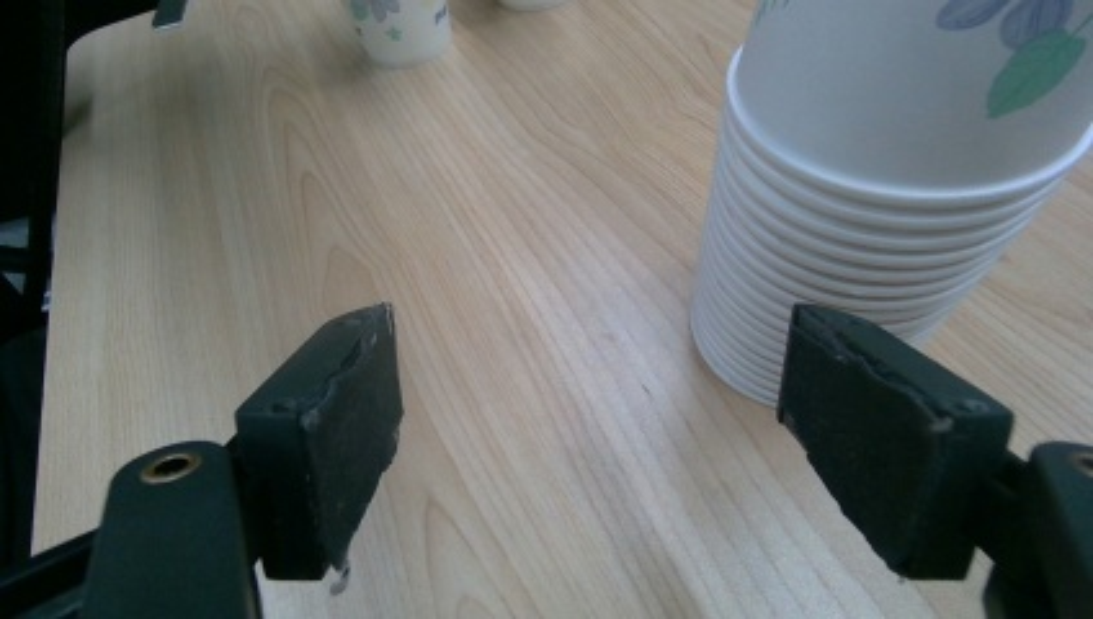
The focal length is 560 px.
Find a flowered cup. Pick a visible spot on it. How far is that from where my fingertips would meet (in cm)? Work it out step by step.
Where the fingertips would meet: at (589, 341), depth ≈ 11.2 cm
Flowered cup: at (403, 27), depth ≈ 31.1 cm
Forward = object depth − fingertip depth = 31.1 − 11.2 = 19.9 cm
Right of the fingertips ≈ -8.8 cm
Down from the fingertips ≈ -16.4 cm
Straight-line distance = √(forward² + right² + down²) = √(19.9² + (-8.8)² + (-16.4)²) = 27.2 cm
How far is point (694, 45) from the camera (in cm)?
30.8
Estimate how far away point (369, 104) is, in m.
0.311
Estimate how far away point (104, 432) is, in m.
0.209
